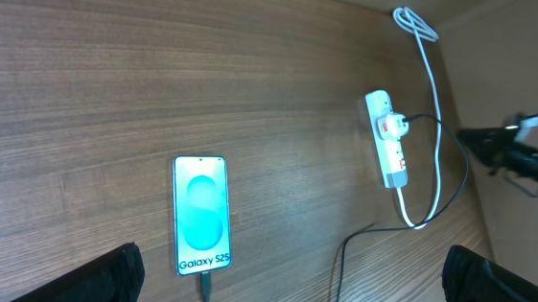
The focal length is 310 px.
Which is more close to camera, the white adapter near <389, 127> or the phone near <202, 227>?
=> The phone is nearer.
